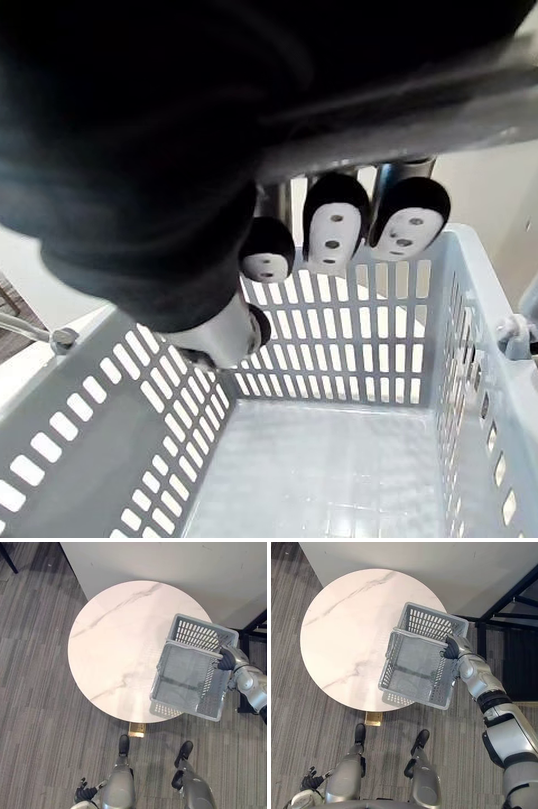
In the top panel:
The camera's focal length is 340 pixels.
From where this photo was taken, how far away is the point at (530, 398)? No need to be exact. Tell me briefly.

The depth of the point at (530, 398) is 15cm.

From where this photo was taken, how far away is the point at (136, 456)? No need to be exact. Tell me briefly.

The depth of the point at (136, 456) is 28cm.

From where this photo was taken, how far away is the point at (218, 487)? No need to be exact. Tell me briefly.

The depth of the point at (218, 487) is 34cm.

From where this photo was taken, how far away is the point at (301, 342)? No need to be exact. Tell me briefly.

The depth of the point at (301, 342) is 35cm.

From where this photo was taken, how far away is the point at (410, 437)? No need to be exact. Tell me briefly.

The depth of the point at (410, 437) is 34cm.

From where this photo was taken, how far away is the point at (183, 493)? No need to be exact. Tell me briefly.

The depth of the point at (183, 493) is 32cm.

